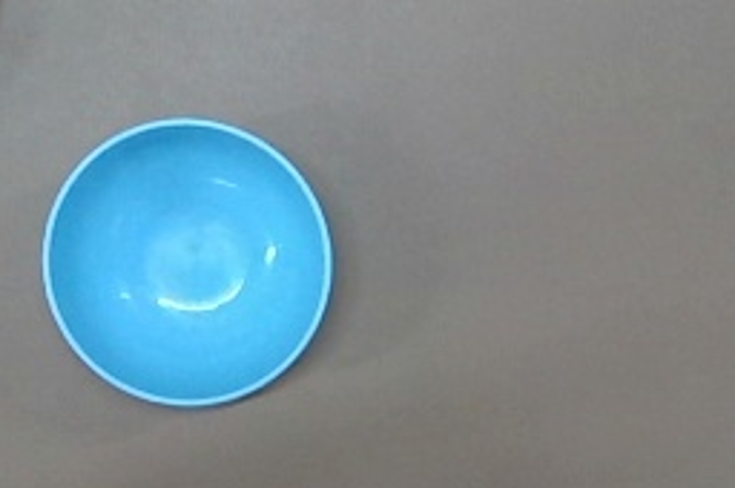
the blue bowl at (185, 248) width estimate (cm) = 14
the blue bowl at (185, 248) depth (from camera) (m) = 0.56
